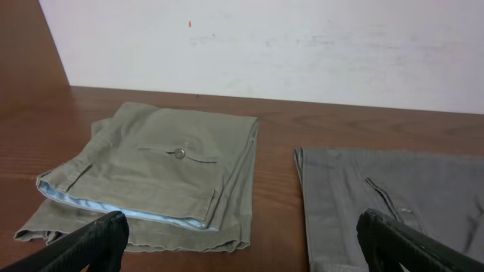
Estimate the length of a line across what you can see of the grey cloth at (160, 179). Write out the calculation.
Physical size: about 25.3 cm
Endpoints: (55, 169), (252, 188)
Apparent size = sqrt((252 - 55)^2 + (188 - 169)^2) = 198 px
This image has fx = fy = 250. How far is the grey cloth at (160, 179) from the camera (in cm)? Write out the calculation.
Distance = focal length * physical size / apparent size = 250 * 25.3 / 198 = 31.9 cm
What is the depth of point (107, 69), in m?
0.609
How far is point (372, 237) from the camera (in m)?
0.086
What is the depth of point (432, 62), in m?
0.522
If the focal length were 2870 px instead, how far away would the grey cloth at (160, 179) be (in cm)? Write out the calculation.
Distance = focal length * physical size / apparent size = 2870 * 25.3 / 198 = 366.7 cm
